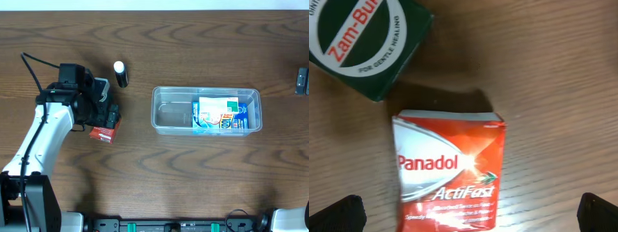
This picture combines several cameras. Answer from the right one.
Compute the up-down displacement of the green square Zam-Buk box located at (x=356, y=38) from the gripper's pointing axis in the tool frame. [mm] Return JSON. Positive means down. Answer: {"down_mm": -61}
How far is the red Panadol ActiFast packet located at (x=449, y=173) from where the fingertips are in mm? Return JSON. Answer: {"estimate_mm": 45}
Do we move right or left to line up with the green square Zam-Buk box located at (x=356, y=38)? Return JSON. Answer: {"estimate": "left"}
